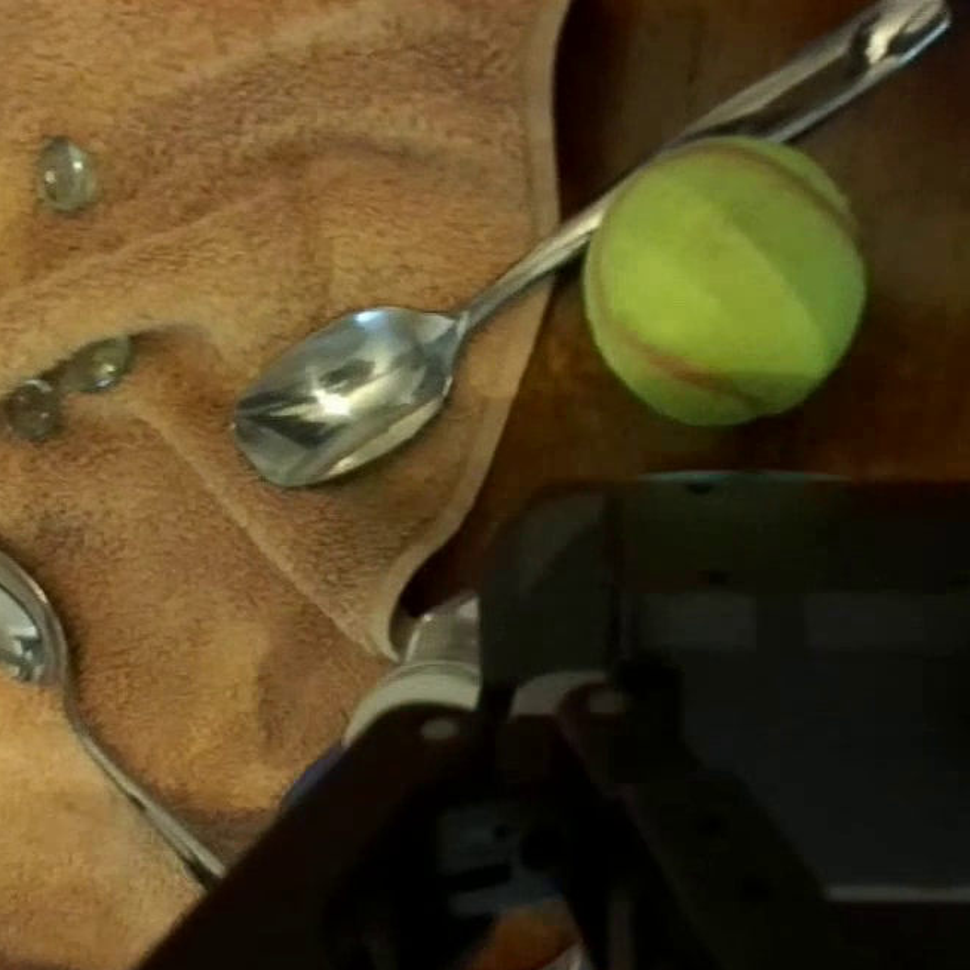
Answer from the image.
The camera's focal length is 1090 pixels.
### A gripper sweeps horizontally across the image from the right edge to the left edge. Which does it pass first, the tennis ball at (726,276) or the metal spoon at (335,405)?
A. the tennis ball
B. the metal spoon
A.

### Which side of the metal spoon at (335,405), right or left as the camera sees it, would you poke so that it slides closer to the tennis ball at (726,276)?
A. left
B. right
A.

